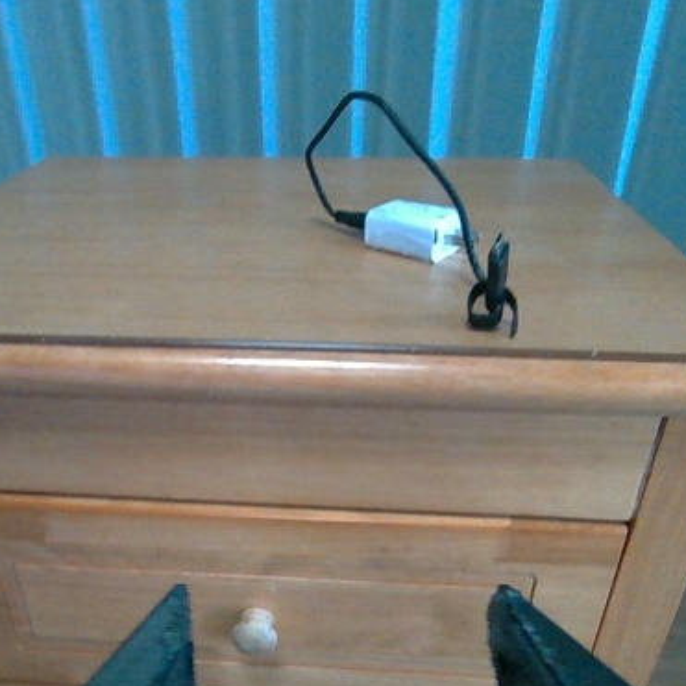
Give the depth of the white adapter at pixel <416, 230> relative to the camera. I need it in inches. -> 16.3 inches.
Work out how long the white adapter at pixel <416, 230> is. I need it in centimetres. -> 5.8 centimetres.
